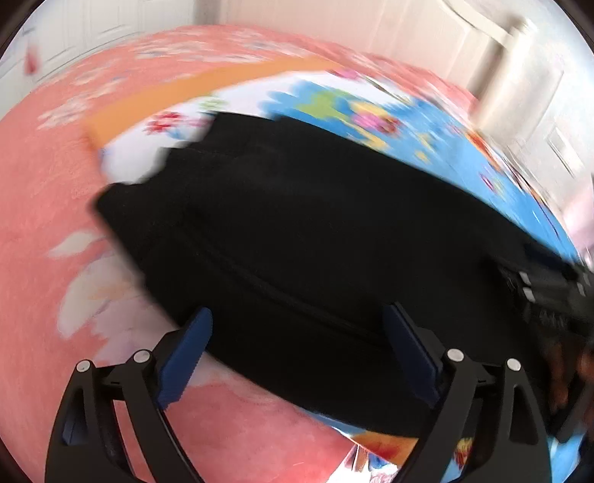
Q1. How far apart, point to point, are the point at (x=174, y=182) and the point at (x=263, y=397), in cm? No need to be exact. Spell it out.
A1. Thirteen centimetres.

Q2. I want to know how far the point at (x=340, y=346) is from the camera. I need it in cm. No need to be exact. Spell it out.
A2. Ten centimetres.

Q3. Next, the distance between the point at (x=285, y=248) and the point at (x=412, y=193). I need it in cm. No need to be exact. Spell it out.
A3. Ten centimetres.

